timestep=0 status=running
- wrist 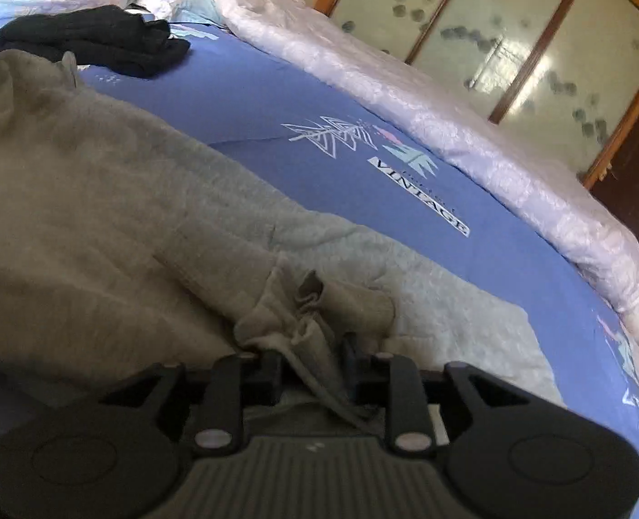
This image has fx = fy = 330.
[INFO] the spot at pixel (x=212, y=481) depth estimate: 4 cm
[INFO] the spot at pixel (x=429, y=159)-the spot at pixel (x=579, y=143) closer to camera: The spot at pixel (x=429, y=159)
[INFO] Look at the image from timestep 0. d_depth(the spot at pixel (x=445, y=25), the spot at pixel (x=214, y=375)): 151 cm
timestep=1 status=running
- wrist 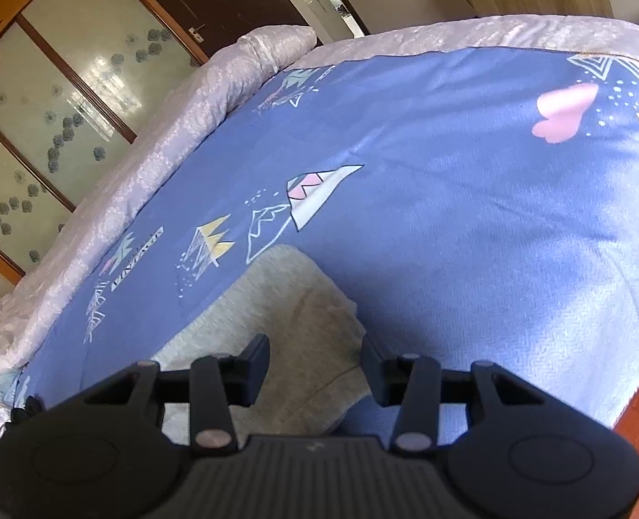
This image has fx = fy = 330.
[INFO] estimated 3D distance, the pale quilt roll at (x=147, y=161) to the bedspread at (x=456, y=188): 82 cm
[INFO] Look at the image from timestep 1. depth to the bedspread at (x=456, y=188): 23 cm
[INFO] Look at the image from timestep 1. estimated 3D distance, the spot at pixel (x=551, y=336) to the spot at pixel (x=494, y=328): 3 cm
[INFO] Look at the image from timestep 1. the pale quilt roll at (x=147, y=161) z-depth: 79 cm
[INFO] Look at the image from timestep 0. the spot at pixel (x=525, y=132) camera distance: 164 cm
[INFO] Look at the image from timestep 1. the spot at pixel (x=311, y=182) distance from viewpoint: 35 cm
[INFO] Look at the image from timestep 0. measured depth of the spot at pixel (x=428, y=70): 178 cm
